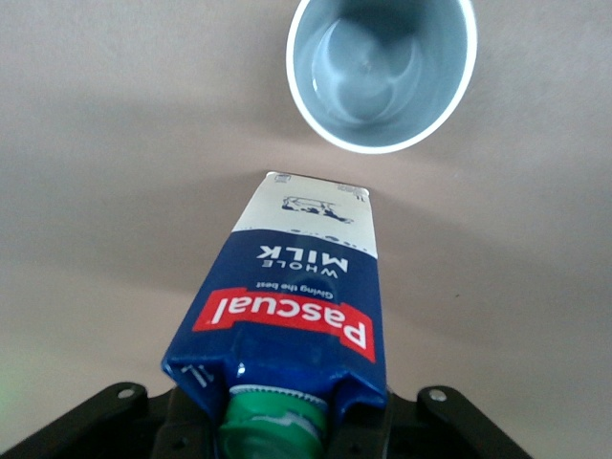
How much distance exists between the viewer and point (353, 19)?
23.5 cm

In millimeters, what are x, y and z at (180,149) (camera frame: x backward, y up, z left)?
(-280, 64, 98)

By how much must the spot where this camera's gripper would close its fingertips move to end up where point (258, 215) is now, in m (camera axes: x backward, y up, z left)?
(-0.005, 0.070, 0.013)

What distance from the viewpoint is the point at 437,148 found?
26.2cm

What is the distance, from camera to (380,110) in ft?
0.829

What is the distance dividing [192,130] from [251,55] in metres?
0.068

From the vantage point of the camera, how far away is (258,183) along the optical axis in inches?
11.16

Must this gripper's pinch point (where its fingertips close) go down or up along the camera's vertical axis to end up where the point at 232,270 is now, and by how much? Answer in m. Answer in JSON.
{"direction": "up", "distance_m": 0.050}

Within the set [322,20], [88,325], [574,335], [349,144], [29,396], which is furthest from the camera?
[29,396]

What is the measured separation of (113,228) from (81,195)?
1.39 inches

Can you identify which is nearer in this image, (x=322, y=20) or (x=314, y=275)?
(x=314, y=275)

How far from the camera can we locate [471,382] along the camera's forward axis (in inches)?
13.06

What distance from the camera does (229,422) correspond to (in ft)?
0.314

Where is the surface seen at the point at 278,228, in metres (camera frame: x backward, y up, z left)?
(-0.155, 0.002, 0.013)

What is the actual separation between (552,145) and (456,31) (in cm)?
14.0

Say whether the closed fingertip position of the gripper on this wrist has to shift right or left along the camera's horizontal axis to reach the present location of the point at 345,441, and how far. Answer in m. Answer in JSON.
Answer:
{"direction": "right", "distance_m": 0.019}

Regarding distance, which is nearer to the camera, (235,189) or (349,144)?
(349,144)

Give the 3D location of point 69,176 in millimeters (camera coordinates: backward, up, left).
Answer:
(-297, 46, 194)

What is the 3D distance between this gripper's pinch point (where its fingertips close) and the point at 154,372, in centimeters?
25.7

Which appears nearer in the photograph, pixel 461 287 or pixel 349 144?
pixel 349 144

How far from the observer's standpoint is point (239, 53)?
0.825 feet

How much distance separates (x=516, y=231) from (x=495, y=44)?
0.133 metres

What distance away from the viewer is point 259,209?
0.175 meters

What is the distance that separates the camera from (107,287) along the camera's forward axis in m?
0.333

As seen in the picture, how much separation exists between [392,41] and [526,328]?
0.250 m

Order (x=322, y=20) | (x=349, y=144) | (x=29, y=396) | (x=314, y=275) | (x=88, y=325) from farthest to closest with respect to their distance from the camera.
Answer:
1. (x=29, y=396)
2. (x=88, y=325)
3. (x=322, y=20)
4. (x=349, y=144)
5. (x=314, y=275)

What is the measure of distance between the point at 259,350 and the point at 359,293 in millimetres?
43
